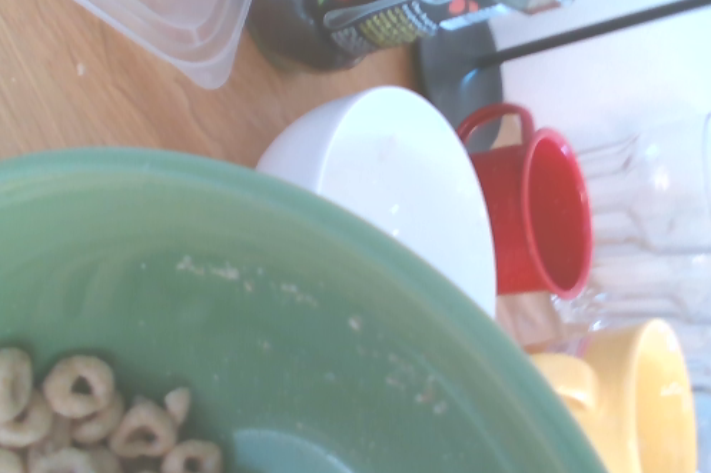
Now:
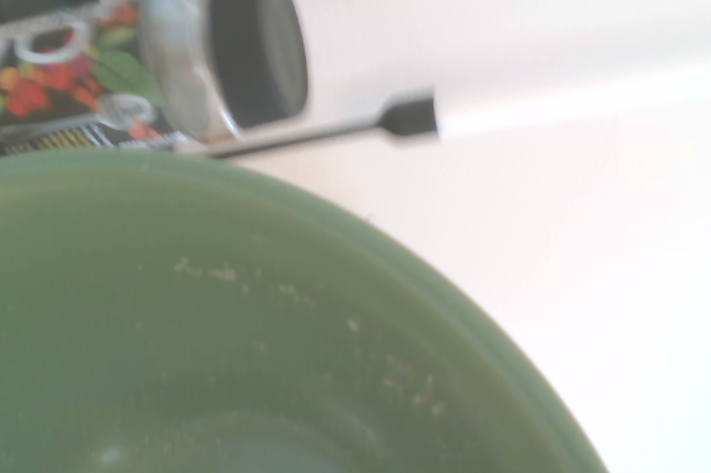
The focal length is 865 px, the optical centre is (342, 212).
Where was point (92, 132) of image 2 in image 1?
[412, 10]
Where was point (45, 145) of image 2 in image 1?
[367, 27]
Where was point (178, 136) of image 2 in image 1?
[498, 9]
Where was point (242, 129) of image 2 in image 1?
out of view
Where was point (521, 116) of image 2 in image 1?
out of view
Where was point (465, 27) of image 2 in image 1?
out of view
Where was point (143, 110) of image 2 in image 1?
out of view
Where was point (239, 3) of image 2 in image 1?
out of view
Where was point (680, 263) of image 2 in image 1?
out of view
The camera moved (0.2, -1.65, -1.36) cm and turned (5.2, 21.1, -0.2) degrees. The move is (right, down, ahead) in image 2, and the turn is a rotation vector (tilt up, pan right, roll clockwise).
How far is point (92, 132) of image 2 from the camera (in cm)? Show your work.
In image 1: (412, 10)
Lens distortion: small
With the camera's turn undone = (412, 10) rotated by (-5.2, -21.1, 0.2) degrees = (88, 86)
Shift in y = 86 - 132 = -46 px
Pixels from centre = 86 - 212 = -126 px
Depth = (focal length · move down - pixels from centre · move ahead) / shift = (865 · (-1.65) - (-126) · (-1.36)) / (-46) = (-1427.25 - 171.36) / (-46) = -1598.61 / (-46) = 34.8 cm
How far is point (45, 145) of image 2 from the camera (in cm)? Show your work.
In image 1: (367, 27)
Lens distortion: small
With the camera's turn undone = (367, 27) rotated by (-5.2, -21.1, 0.2) degrees = (39, 100)
Shift in y = 100 - 145 = -45 px
Pixels from centre = 100 - 212 = -112 px
Depth = (focal length · move down - pixels from centre · move ahead) / shift = (865 · (-1.65) - (-112) · (-1.36)) / (-45) = (-1427.25 - 152.32) / (-45) = -1579.57 / (-45) = 35.1 cm
